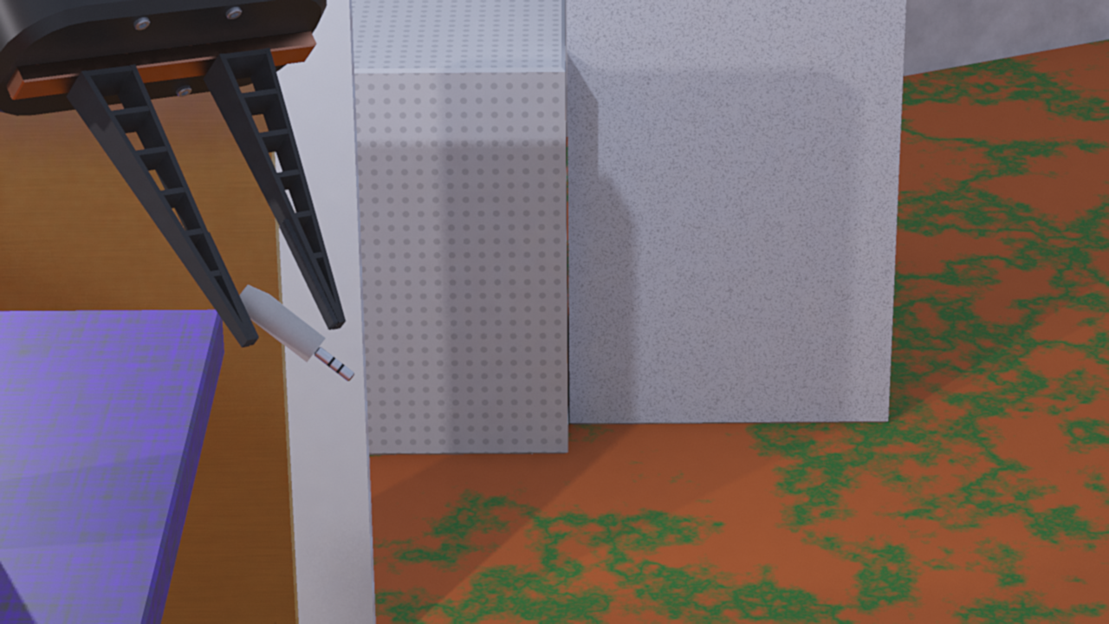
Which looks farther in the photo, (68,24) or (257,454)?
(257,454)

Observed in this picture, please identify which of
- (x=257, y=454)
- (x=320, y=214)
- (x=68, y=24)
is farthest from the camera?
(x=320, y=214)

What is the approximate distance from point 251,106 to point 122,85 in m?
0.04

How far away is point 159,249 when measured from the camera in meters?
1.94

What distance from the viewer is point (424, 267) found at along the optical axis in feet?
11.29

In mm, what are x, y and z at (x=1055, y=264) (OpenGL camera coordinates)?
(670, 63, -4028)

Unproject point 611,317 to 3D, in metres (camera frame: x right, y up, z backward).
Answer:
(0.067, -0.007, -3.549)

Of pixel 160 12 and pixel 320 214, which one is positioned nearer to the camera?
pixel 160 12

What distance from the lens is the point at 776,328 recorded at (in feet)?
11.66

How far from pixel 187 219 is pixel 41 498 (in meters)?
0.60

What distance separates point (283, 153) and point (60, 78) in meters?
0.08

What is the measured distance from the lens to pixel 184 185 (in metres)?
0.94

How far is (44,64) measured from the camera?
93.6 centimetres

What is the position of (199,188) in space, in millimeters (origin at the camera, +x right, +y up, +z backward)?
(-226, 79, -1918)

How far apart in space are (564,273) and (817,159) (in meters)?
0.32

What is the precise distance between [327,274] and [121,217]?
100.1 centimetres

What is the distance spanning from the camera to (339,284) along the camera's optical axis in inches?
116.06

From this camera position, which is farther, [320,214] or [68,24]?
[320,214]

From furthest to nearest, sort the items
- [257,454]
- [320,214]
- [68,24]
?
[320,214] → [257,454] → [68,24]

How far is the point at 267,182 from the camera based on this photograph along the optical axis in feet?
3.15

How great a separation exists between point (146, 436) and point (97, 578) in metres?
0.15

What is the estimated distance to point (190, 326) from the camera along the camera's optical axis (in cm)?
169.3

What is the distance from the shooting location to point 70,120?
1899mm
